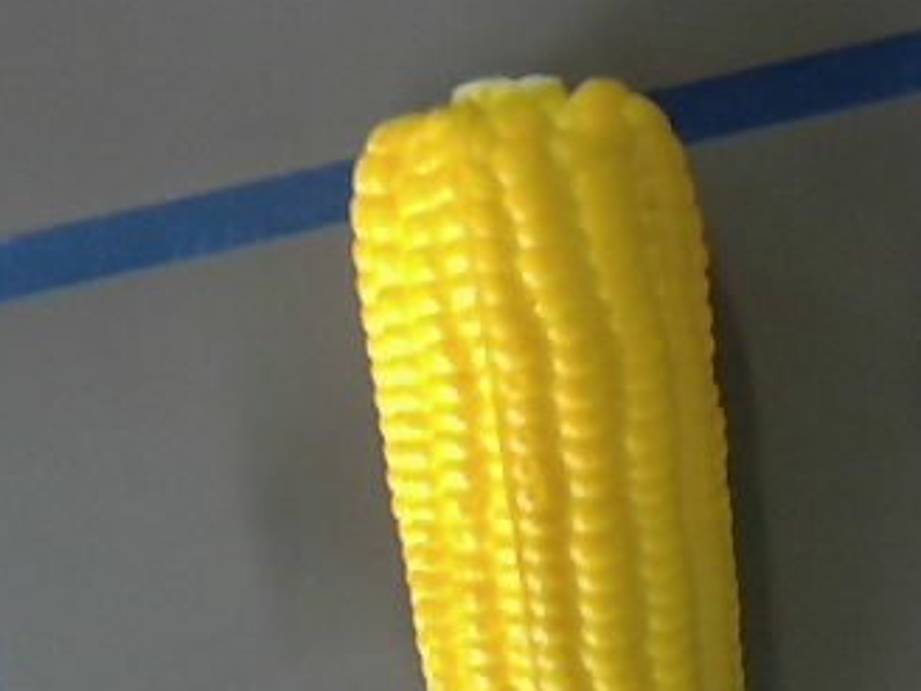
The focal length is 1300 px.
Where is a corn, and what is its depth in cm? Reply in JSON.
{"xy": [529, 251], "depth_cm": 18.1}
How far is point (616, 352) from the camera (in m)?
0.186
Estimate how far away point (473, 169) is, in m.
0.180
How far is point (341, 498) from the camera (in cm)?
23.1
